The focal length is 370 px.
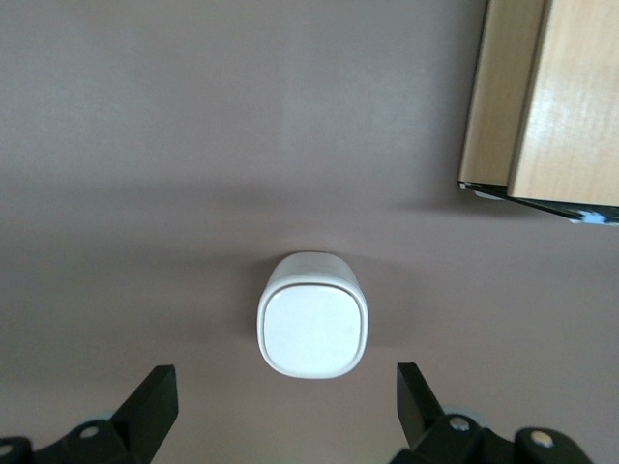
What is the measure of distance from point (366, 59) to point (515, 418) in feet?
2.043

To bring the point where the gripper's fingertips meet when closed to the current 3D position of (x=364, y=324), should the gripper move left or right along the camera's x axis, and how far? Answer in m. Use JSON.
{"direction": "right", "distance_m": 0.070}

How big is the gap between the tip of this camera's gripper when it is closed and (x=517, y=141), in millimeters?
344

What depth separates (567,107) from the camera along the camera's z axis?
1.176ft

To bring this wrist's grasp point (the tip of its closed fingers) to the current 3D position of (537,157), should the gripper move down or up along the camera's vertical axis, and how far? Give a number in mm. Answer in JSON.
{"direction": "up", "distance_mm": 129}

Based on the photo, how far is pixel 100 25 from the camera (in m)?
0.492

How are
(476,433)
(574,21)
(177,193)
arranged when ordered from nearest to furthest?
1. (476,433)
2. (574,21)
3. (177,193)

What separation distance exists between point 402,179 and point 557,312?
1.075 feet

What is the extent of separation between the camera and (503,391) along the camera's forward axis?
61.2 cm

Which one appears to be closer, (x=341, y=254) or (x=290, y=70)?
(x=290, y=70)

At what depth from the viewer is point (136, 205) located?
1.799 ft

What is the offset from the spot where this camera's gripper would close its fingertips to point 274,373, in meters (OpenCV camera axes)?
(-0.055, 0.179, 0.456)

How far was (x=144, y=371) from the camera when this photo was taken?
61.4cm

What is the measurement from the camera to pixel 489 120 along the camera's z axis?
0.485 metres

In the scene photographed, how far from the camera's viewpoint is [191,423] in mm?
637

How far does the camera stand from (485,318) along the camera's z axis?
1.908 feet

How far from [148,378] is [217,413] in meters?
0.544

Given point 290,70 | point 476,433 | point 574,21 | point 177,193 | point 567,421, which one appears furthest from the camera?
point 567,421

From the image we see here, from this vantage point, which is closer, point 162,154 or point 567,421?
point 162,154

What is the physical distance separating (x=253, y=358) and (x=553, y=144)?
0.505m

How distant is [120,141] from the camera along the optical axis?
0.527m

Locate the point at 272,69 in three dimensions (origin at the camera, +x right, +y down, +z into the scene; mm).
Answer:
(-56, -221, 501)

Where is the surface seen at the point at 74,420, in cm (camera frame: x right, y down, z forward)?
(-41.3, 32.4, 63.8)

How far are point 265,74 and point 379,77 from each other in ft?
0.506

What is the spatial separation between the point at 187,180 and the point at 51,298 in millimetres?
298

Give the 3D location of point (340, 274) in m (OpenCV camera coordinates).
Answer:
(0.034, 0.052, 0.469)

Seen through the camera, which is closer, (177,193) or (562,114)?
(562,114)
